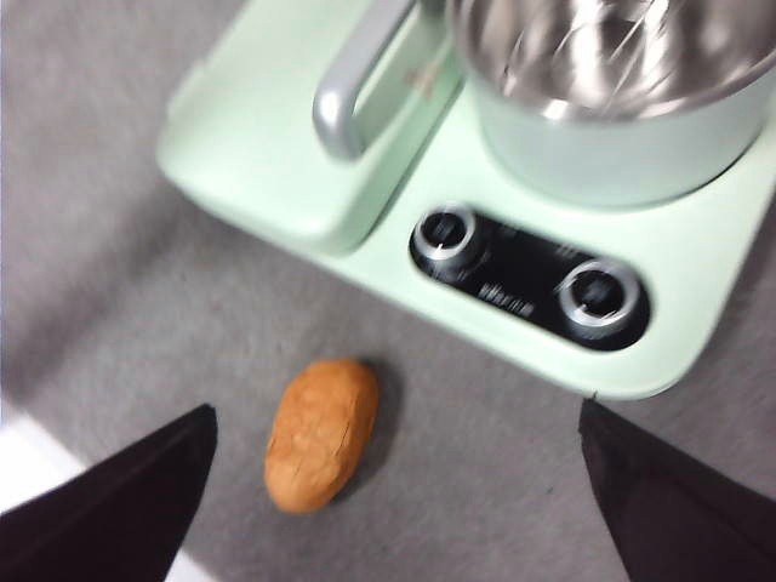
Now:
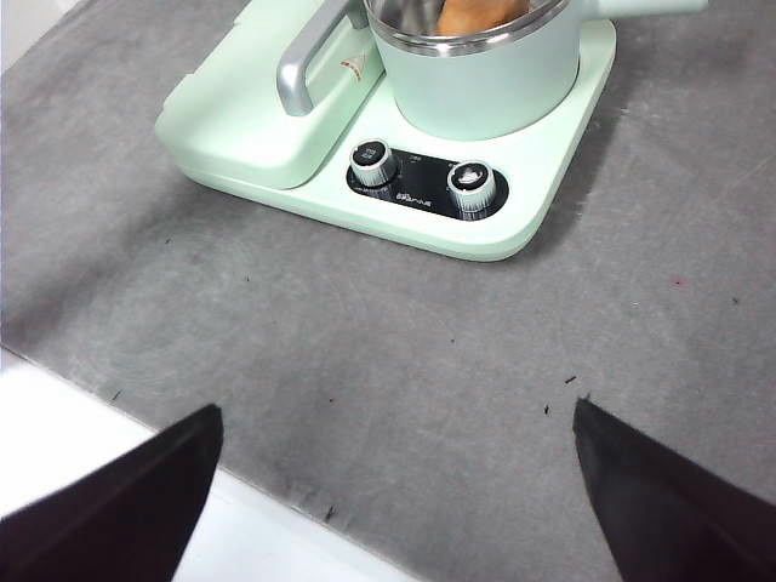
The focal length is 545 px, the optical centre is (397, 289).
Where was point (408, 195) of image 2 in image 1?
[497, 291]
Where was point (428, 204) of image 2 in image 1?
[527, 311]
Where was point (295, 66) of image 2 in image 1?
[339, 97]
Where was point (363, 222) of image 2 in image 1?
[431, 314]
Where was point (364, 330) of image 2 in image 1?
[427, 451]
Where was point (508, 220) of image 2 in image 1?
[649, 355]
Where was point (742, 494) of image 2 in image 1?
on the gripper
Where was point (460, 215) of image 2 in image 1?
[575, 337]
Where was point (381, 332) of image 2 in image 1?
[449, 459]
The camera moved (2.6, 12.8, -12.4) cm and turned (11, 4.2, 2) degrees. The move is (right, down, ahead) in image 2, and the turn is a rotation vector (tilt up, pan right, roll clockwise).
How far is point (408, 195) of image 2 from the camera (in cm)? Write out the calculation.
Same point in image 1: (497, 291)
Lens distortion: small
With the camera's turn undone = (497, 291) rotated by (-11, -4.2, -2) degrees = (459, 394)
Disparity in y = 394 - 195 = 199 px
Pixels from centre = 394 - 289 = 105 px
Depth = (focal length · move down - pixels from centre · move ahead) / disparity = (545 · 12.8 - 105 · (-12.4)) / 199 = (6976 - (-1302)) / 199 = 8278 / 199 = 41.6 cm
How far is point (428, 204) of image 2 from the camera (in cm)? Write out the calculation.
Same point in image 1: (527, 311)
Lens distortion: small
With the camera's turn undone = (527, 311) rotated by (-11, -4.2, -2) degrees = (491, 413)
Disparity in y = 413 - 204 = 209 px
Pixels from centre = 413 - 289 = 124 px
Depth = (focal length · move down - pixels from centre · move ahead) / disparity = (545 · 12.8 - 124 · (-12.4)) / 209 = (6976 - (-1537.6)) / 209 = 8513.6 / 209 = 40.7 cm
